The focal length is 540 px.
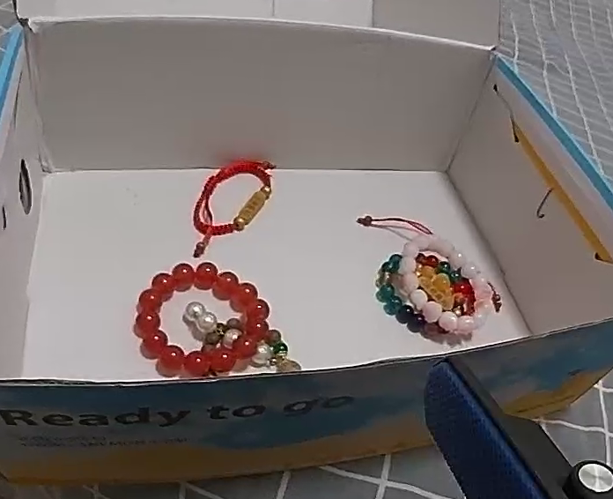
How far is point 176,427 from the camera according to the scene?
0.184 meters

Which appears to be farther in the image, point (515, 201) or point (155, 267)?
point (515, 201)

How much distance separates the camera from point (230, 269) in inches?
12.99

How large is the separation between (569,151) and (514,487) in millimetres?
283

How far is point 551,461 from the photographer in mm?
80

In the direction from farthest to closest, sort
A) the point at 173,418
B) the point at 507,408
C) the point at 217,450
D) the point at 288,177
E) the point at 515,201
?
the point at 288,177
the point at 515,201
the point at 507,408
the point at 217,450
the point at 173,418

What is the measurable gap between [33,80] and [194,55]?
0.103 meters

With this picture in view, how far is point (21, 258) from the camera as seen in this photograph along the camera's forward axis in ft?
0.882

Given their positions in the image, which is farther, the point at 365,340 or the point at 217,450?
the point at 365,340

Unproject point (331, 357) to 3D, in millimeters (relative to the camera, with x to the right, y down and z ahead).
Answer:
(15, 61, 304)

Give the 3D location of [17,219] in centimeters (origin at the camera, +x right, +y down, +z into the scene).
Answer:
(-15.4, -1.5, 26.1)

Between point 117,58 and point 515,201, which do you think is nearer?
point 117,58

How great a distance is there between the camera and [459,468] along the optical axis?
0.100 m

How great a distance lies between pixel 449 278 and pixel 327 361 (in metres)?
0.112

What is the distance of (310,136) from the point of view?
0.389 metres

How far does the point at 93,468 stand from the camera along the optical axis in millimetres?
210

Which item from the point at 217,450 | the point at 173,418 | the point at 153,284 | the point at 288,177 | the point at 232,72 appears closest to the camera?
the point at 173,418

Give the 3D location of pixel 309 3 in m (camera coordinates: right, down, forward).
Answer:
(0.011, -0.263, 0.542)

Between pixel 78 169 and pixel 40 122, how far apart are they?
4.9 cm

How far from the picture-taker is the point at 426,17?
464mm

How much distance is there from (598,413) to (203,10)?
500mm

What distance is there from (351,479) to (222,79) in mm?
251

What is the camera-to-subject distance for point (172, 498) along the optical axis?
25.4 cm
